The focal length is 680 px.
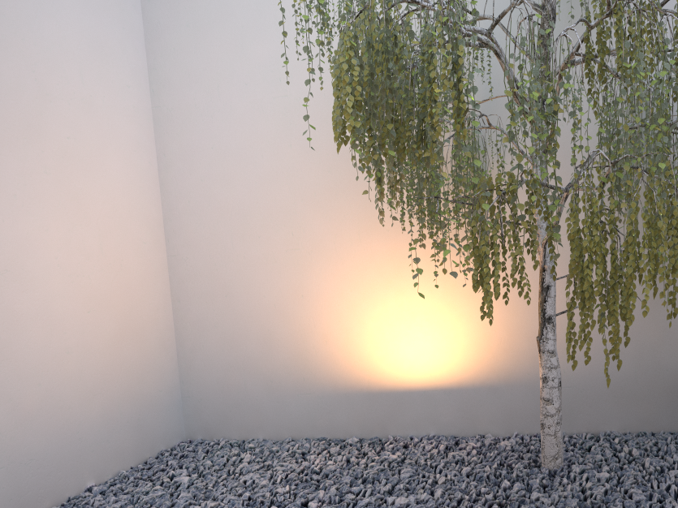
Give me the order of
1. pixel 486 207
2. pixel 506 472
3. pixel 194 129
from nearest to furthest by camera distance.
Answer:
pixel 486 207, pixel 506 472, pixel 194 129

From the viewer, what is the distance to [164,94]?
4.55 m

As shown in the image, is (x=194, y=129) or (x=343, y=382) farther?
(x=194, y=129)

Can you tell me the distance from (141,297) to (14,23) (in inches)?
57.9

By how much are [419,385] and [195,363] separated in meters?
1.42

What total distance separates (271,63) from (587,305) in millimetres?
2762

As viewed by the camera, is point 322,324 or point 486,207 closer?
point 486,207

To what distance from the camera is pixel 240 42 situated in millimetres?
4356

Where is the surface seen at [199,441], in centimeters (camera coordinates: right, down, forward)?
(-82, 116, 452)

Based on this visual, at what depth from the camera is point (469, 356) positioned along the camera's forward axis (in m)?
3.91

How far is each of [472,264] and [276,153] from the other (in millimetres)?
1328

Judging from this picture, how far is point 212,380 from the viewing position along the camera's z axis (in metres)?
4.53

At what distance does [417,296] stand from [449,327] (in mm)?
261

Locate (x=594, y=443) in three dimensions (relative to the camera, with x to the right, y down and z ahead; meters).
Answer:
(1.37, 1.03, 3.45)

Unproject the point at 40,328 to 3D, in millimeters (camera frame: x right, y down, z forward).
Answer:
(-1352, 369, 3711)

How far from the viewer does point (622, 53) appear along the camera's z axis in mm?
2312

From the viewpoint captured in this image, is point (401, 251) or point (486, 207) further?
point (401, 251)

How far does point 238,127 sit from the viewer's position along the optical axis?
4.38 meters

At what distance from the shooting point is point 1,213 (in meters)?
3.59

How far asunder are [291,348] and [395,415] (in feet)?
2.47

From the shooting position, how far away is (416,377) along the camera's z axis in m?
4.03

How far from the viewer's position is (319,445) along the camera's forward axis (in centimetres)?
411

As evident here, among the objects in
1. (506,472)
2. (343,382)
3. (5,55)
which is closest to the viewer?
(506,472)
